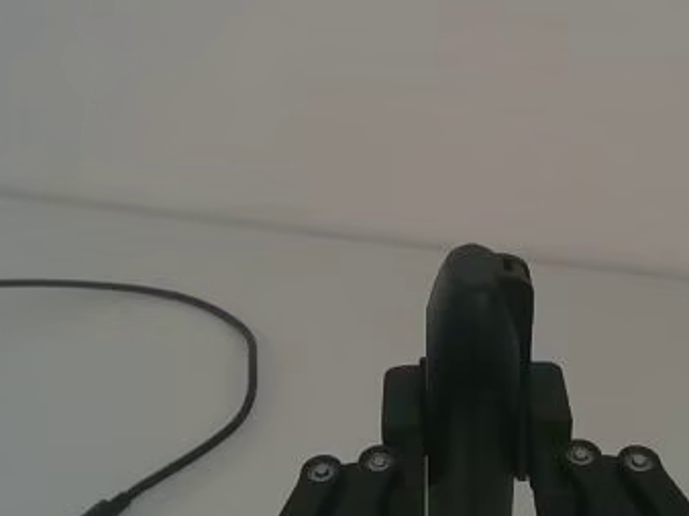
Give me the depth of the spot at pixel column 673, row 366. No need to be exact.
Approx. 0.40 m.
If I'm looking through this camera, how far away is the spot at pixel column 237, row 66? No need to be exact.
Approx. 0.58 m.
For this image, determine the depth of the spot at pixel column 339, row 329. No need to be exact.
Approx. 0.45 m.
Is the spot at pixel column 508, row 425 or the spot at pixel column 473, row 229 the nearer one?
The spot at pixel column 508, row 425.
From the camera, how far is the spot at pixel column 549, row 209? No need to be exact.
Approx. 0.56 m.
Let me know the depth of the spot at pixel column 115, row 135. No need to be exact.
Approx. 0.64 m.
